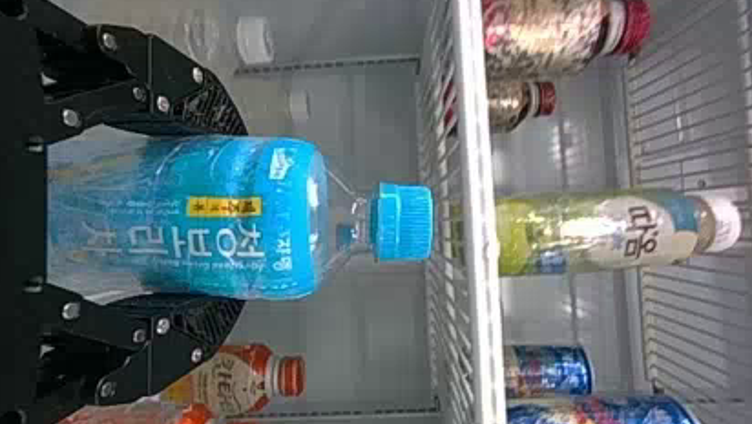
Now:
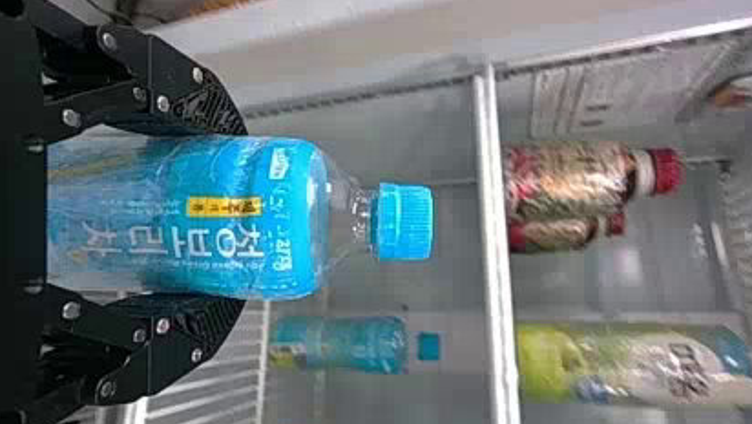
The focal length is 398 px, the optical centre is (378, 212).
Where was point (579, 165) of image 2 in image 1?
[553, 7]
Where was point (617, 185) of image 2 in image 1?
[592, 34]
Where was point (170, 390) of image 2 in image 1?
hidden
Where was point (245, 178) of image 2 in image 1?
moved
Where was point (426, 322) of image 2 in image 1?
hidden
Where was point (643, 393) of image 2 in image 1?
[598, 256]
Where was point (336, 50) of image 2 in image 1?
out of view
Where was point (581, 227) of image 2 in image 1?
[515, 103]
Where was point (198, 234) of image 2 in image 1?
moved
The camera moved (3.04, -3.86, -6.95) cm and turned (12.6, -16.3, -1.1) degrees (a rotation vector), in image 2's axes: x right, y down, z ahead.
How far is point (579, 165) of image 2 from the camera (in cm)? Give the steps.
Same point in image 1: (553, 7)
Lens distortion: small
Without the rotation = (553, 7) rotated by (-12.6, 16.3, 1.1) degrees = (690, 87)
Shift in x = 690 - 579 = 111 px
Pixels from centre = 690 - 378 = 312 px
Depth = (focal length * move right - pixels from centre * move ahead) / shift = (398 * 3.04 - 312 * (-6.95)) / 111 = (1209.92 - (-2168.4)) / 111 = 3378.32 / 111 = 30.4 cm
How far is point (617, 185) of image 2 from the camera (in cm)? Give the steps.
Same point in image 1: (592, 34)
Lens distortion: small
Without the rotation = (592, 34) rotated by (-12.6, 16.3, 1.1) degrees = (746, 110)
Shift in x = 746 - 617 = 129 px
Pixels from centre = 746 - 378 = 368 px
Depth = (focal length * move right - pixels from centre * move ahead) / shift = (398 * 3.04 - 368 * (-6.95)) / 129 = (1209.92 - (-2557.6)) / 129 = 3767.52 / 129 = 29.2 cm
